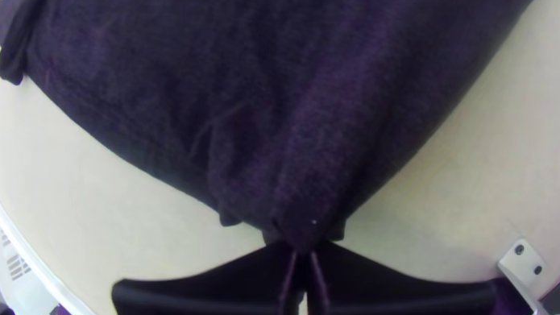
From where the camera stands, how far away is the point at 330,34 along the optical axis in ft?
0.411

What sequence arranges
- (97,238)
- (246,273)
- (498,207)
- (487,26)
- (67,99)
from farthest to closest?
(97,238) > (67,99) > (498,207) > (487,26) > (246,273)

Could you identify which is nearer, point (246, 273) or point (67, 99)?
point (246, 273)

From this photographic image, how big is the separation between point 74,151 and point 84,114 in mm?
36

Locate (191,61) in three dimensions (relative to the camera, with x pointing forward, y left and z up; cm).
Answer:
(13.9, 4.8, 5.2)

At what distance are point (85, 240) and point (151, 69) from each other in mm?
158

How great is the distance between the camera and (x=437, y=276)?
0.146 m

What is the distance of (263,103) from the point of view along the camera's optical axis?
0.136 m

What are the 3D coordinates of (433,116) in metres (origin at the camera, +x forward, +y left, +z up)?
(0.115, -0.072, 0.020)

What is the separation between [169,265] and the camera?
0.572ft

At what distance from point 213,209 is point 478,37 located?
173 millimetres

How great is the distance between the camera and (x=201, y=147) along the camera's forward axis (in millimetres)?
139

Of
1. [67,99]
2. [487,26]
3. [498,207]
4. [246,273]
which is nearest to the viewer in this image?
[246,273]

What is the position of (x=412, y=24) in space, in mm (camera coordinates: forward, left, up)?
(102, -57, 60)

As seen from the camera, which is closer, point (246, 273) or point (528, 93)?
point (246, 273)

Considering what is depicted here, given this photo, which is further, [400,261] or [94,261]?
[94,261]

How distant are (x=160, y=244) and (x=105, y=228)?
0.174ft

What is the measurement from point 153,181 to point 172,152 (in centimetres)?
3.1

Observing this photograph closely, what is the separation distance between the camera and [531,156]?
4.73 inches

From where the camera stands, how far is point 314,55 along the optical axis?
129mm

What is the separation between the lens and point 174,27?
13.7 centimetres

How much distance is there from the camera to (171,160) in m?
0.147

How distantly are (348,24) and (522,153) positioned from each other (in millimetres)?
129
